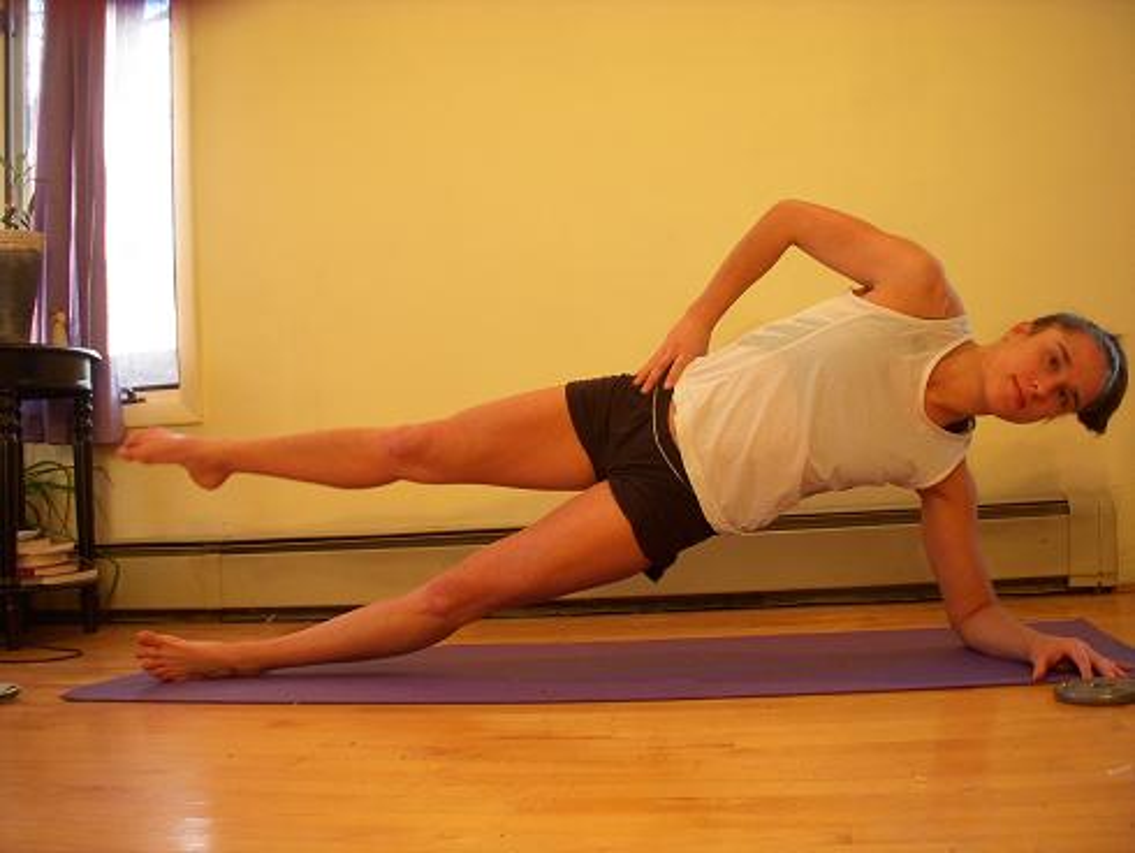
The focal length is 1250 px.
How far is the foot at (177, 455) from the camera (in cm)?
219.0
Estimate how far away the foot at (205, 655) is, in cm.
225.0
